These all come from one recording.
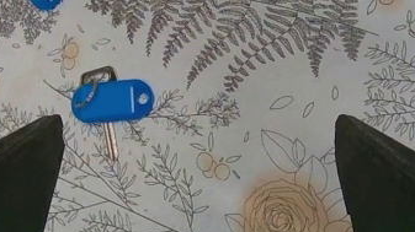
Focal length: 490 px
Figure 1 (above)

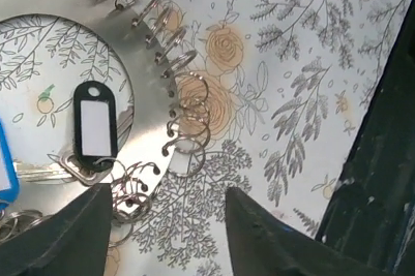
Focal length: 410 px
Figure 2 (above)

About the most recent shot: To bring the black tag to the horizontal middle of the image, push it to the right.
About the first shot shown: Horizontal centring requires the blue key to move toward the right.
